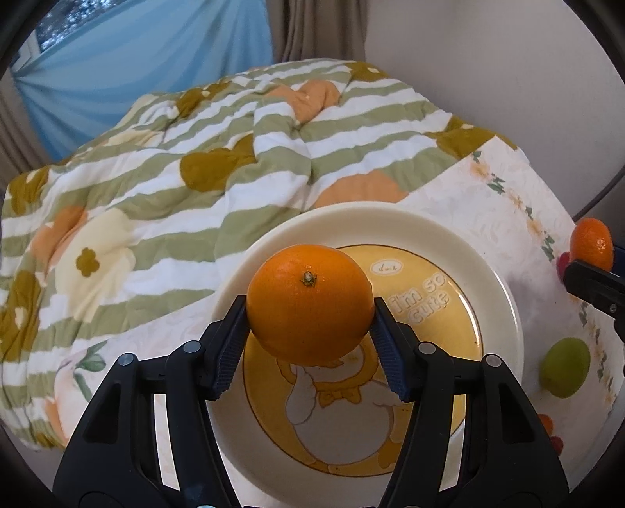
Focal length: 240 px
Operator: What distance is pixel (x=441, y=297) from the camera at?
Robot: 15.1 cm
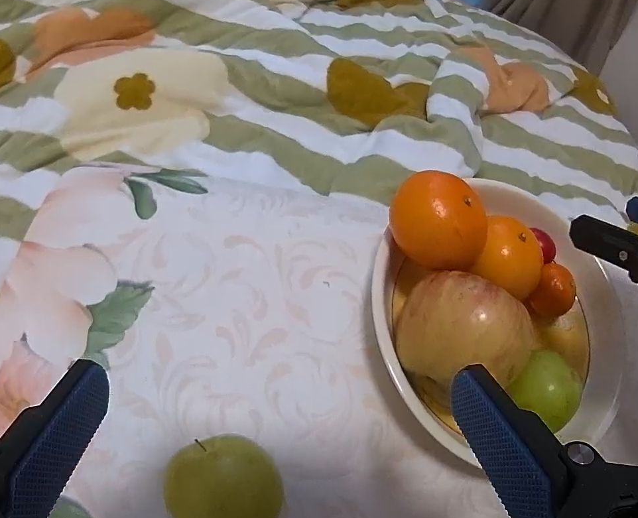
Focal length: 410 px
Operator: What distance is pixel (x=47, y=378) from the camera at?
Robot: 19.2 cm
